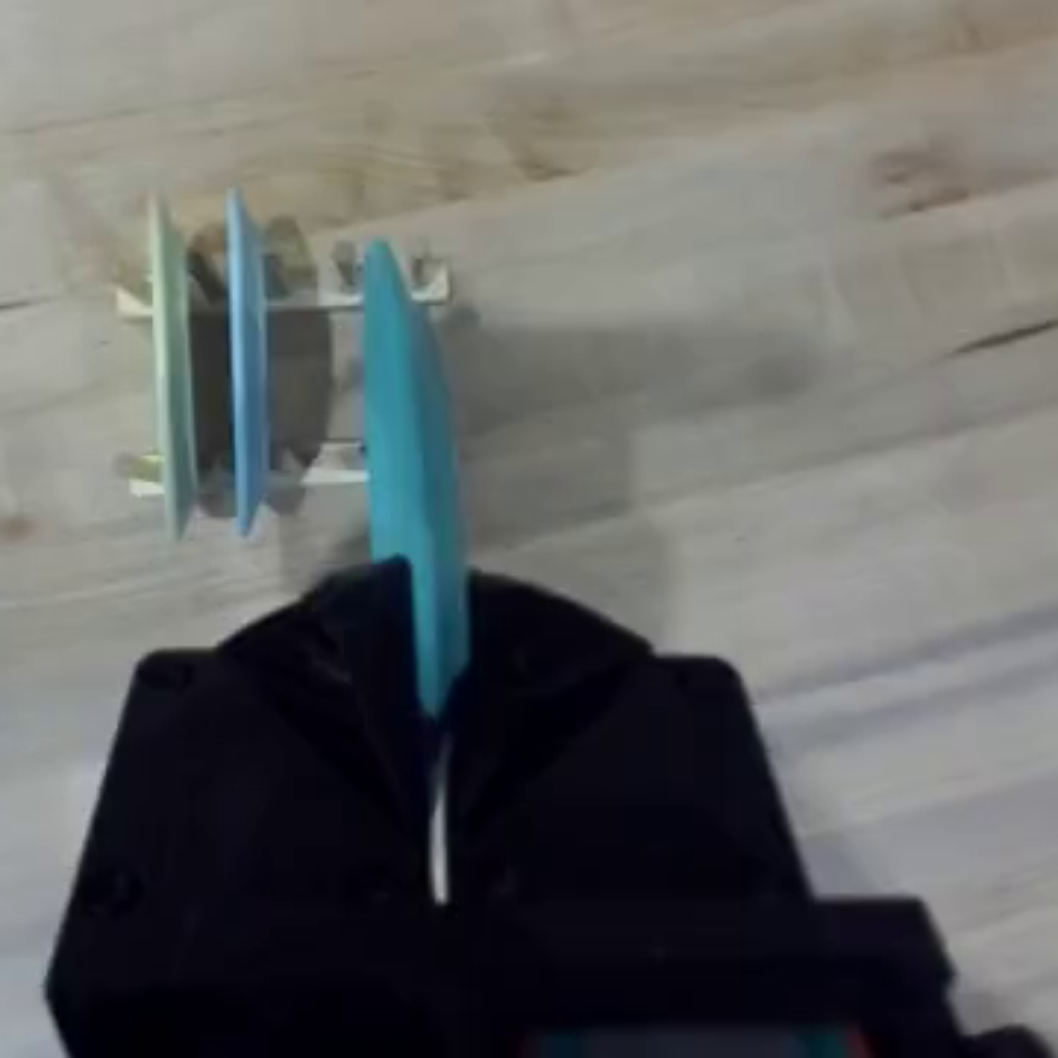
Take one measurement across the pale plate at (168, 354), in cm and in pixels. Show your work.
Real span ~ 10.0 cm
Edges: (165, 206), (180, 535)
Apparent span = sqrt((180 - 165)**2 + (535 - 206)**2) = 329 px
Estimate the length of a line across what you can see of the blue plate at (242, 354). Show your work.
Real span ~ 9.5 cm
Edges: (245, 206), (254, 518)
Apparent span = sqrt((254 - 245)**2 + (518 - 206)**2) = 312 px
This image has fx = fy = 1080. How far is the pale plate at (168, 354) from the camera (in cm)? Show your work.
Depth = focal length * real span / apparent span = 1080 * 10.0 / 329 = 32.8 cm
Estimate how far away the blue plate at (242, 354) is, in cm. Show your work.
Depth = focal length * real span / apparent span = 1080 * 9.5 / 312 = 32.9 cm
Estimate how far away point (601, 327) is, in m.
0.429
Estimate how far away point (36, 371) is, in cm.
42.2
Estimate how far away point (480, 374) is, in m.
0.430
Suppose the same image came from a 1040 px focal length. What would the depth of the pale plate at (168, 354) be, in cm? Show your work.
Depth = focal length * real span / apparent span = 1040 * 10.0 / 329 = 31.6 cm
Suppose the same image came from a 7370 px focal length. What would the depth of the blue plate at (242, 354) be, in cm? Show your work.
Depth = focal length * real span / apparent span = 7370 * 9.5 / 312 = 224.4 cm
